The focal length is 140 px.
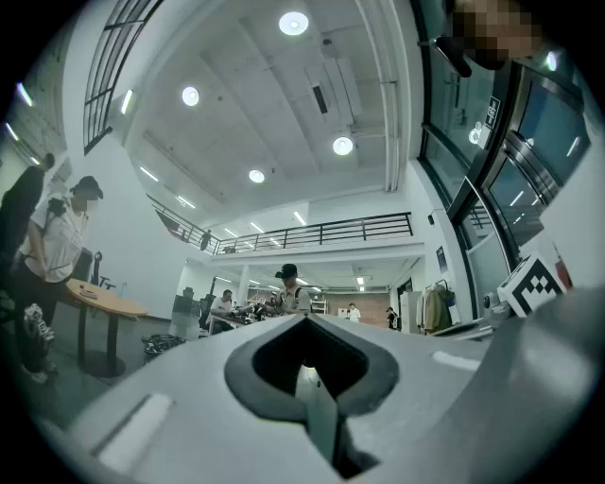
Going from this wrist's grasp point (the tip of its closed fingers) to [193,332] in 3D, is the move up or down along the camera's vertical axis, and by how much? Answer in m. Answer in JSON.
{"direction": "down", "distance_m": 2.157}

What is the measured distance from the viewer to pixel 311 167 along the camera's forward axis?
4.606 meters

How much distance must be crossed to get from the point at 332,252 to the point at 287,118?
3.895 m

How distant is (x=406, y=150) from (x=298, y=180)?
144.34 inches

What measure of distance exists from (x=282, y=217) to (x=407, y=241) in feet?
16.436

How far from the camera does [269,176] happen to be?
496.8 cm

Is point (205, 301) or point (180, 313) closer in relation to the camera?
point (205, 301)

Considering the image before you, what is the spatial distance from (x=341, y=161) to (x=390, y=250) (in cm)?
321.5

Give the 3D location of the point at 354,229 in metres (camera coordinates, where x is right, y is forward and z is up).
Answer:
(1.384, 3.734, 0.360)

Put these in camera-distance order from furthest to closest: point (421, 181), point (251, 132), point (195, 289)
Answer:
1. point (195, 289)
2. point (251, 132)
3. point (421, 181)

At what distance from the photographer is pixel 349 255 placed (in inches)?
131.75

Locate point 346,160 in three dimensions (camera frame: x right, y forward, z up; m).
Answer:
(1.391, 4.193, 2.698)

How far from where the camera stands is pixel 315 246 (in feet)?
12.094

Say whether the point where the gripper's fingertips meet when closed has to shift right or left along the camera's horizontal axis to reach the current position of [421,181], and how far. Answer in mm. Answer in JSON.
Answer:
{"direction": "right", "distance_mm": 2443}

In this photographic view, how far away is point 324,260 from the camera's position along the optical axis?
353.8cm

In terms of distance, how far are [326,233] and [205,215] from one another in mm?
6766

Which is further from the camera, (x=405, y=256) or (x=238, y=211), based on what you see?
(x=238, y=211)

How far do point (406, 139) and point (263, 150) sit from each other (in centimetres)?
408.3

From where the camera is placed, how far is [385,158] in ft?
12.429

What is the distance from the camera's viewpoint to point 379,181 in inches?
155.51

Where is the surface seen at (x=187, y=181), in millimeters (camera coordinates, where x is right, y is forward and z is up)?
(-5033, 4892, 2668)

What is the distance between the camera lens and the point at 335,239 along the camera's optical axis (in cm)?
384.2

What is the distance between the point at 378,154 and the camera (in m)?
3.734

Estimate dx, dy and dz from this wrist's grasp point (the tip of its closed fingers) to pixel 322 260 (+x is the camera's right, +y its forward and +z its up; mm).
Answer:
(469, 3446, -401)

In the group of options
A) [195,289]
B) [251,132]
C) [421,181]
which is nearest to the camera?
[421,181]

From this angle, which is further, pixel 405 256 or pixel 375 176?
pixel 375 176

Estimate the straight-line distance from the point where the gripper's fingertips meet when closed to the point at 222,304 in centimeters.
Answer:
318.7
